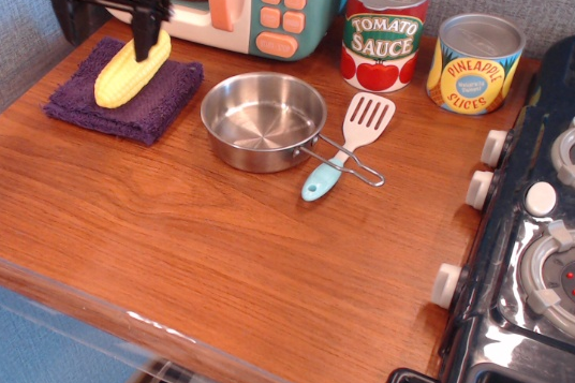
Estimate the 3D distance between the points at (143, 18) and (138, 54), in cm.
3.5
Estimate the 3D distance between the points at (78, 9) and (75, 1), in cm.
0.9
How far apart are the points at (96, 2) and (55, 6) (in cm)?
3.1
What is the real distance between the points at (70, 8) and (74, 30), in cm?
2.1
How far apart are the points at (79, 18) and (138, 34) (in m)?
0.06
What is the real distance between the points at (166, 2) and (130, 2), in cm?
2.8
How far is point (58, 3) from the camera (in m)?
0.48
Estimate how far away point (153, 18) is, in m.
0.47
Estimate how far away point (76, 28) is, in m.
0.50
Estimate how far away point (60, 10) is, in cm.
48.4
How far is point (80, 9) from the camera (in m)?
0.50
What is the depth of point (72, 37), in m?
0.50
